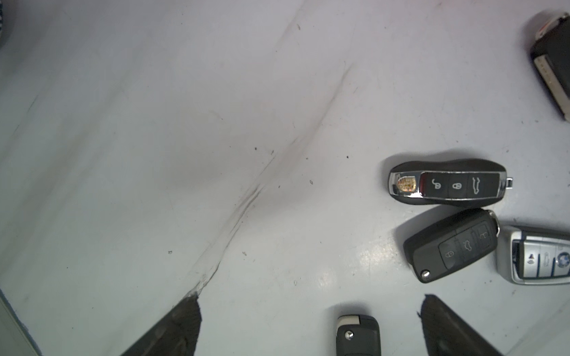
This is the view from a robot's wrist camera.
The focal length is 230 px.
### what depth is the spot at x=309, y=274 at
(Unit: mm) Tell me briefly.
The camera is separated from the spot at x=309, y=274 by 176 mm.

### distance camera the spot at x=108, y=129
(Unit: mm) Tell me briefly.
In this image, the depth of the spot at x=108, y=129 is roughly 170 mm.

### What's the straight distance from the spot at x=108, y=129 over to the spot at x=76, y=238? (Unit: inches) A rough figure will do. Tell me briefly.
The spot at x=108, y=129 and the spot at x=76, y=238 are 3 in apart.

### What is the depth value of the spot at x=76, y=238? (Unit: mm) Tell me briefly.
The range from the camera to the spot at x=76, y=238 is 183 mm.

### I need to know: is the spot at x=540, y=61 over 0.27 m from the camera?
no

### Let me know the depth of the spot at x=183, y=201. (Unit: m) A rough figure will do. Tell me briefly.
The distance from the camera to the spot at x=183, y=201 is 0.17 m.

